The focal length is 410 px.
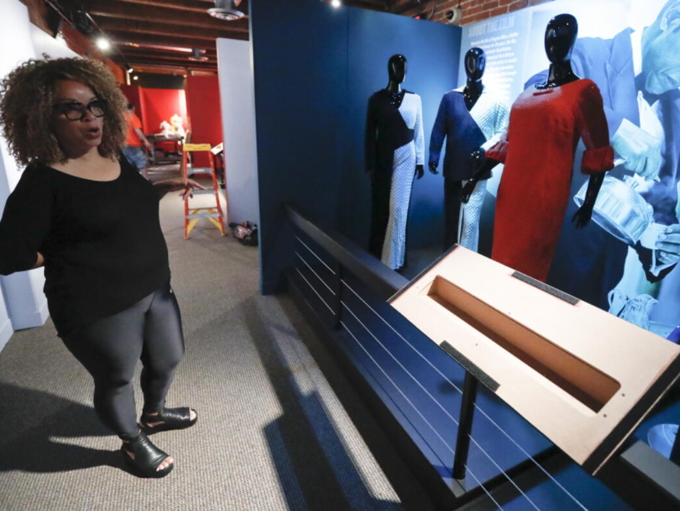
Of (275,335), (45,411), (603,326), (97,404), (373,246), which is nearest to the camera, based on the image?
(603,326)

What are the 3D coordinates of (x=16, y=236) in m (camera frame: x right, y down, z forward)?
(-0.86, -0.05, 1.10)

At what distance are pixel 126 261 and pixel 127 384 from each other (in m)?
0.50

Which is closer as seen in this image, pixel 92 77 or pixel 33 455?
pixel 92 77

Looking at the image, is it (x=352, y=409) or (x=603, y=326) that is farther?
(x=352, y=409)

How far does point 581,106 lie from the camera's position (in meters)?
2.20

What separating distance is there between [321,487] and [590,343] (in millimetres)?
1228

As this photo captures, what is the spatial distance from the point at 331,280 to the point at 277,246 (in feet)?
1.73

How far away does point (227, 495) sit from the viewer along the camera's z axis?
1572mm

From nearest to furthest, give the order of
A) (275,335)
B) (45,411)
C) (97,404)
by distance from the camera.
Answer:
(97,404) → (45,411) → (275,335)

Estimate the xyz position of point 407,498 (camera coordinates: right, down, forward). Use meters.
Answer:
(0.26, 0.93, 1.56)

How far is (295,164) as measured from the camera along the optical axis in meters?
3.13

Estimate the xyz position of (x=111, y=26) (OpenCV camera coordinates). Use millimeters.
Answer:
(-3685, -3699, 6658)

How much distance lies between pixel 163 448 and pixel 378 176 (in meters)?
2.33

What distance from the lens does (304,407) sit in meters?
2.05

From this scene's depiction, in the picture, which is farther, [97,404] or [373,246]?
[373,246]

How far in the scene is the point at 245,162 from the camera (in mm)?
4801

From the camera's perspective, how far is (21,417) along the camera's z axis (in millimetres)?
1963

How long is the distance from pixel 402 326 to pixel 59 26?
5.27 m

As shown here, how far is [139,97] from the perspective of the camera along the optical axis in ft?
41.2

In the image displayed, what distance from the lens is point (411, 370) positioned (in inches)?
80.2

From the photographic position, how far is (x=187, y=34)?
22.7 feet

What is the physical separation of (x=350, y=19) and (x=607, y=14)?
1.63 meters
